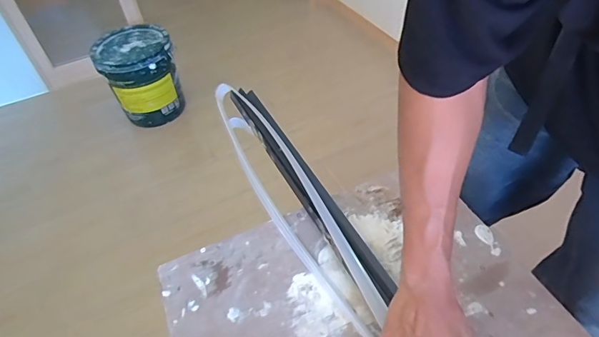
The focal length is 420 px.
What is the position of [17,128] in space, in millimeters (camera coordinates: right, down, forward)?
(-1092, -156, 1624)

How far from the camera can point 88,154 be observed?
1.545 metres

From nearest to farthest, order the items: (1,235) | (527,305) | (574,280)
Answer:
1. (527,305)
2. (574,280)
3. (1,235)

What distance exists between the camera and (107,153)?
1562 millimetres

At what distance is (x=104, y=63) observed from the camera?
142.2cm

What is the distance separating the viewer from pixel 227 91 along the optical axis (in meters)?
0.792

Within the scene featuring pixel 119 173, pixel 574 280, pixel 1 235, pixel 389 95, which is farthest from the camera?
pixel 389 95

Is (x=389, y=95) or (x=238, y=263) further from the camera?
(x=389, y=95)

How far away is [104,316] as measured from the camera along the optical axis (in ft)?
3.859

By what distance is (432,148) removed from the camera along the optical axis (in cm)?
36.9

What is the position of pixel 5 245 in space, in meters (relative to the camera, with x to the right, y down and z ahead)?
(-0.878, 0.229, 1.253)

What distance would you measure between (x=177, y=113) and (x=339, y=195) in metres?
1.187

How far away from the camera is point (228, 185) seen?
144.9 cm

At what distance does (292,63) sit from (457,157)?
5.277 feet

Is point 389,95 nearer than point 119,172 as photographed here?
No

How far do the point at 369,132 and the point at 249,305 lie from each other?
1.119 metres

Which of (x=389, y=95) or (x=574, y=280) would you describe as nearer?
(x=574, y=280)

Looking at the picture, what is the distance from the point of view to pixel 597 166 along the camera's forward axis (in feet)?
1.546

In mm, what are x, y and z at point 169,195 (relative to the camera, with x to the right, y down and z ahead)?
(-443, 91, 1426)

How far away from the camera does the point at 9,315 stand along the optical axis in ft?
3.716

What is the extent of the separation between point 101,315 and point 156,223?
30.3 centimetres

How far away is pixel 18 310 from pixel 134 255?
322mm
